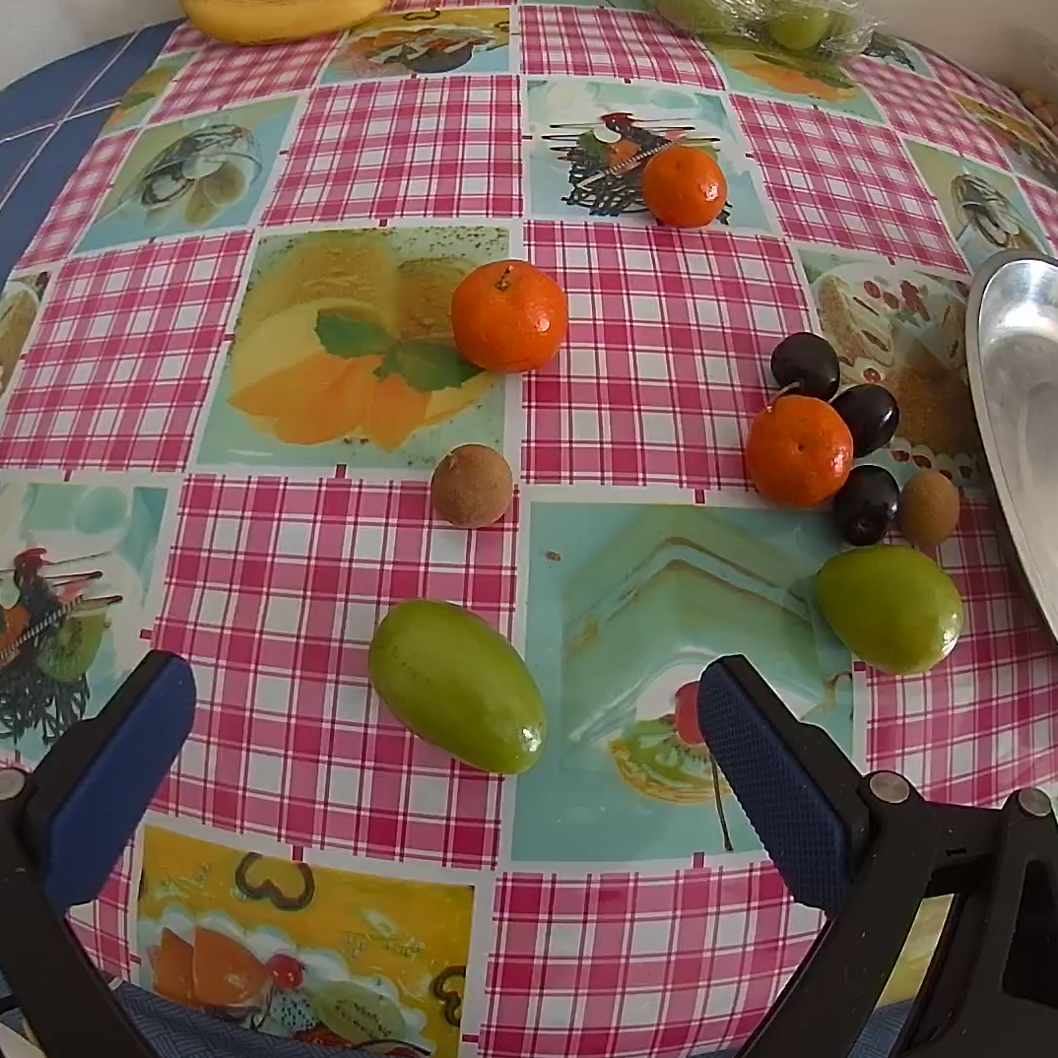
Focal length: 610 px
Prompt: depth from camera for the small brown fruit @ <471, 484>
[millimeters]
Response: 177 millimeters

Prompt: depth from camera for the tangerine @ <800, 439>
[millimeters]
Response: 163 millimeters

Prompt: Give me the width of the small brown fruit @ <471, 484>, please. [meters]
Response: 0.025 meters

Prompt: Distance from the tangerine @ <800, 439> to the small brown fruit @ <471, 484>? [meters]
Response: 0.104 meters

